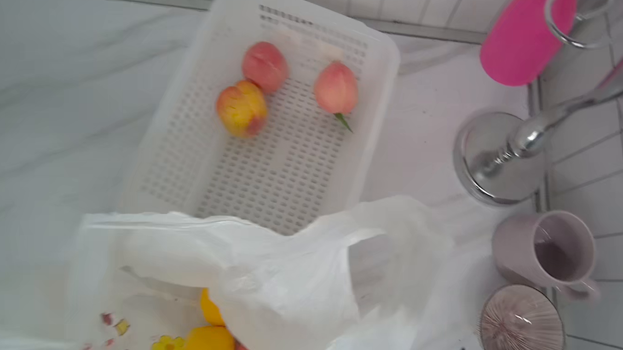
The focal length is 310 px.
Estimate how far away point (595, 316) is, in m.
0.430
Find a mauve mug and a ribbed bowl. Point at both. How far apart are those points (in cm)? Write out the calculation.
Mauve mug: pixel (548, 252), depth: about 43.6 cm
Ribbed bowl: pixel (522, 333), depth: about 42.4 cm
Offset in the image plane: about 11.1 cm
Depth offset = 43.6 - 42.4 = 1.2 cm
Distance = sqrt(offset in the image plane^2 + depth offset^2) = sqrt(11.1^2 + 1.2^2) = 11.2 cm
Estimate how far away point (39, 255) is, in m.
0.431
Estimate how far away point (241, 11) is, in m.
0.440
